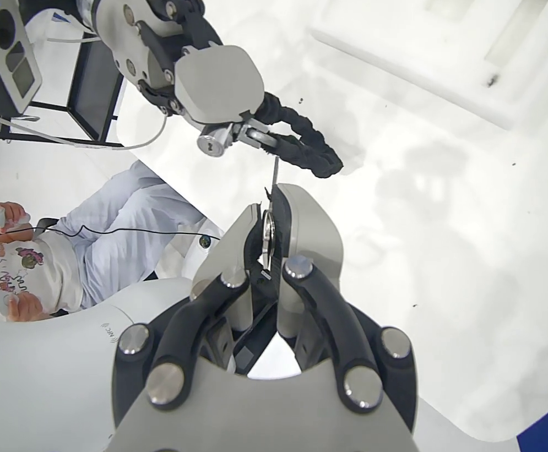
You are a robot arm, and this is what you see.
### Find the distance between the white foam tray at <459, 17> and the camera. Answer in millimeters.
280 millimeters

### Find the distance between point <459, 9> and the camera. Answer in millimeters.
278 millimeters

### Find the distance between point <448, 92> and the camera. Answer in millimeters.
302 millimeters

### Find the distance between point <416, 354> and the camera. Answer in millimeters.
403 millimeters

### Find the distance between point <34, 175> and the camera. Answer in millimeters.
2171 millimeters

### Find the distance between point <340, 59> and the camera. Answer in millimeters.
385 millimeters

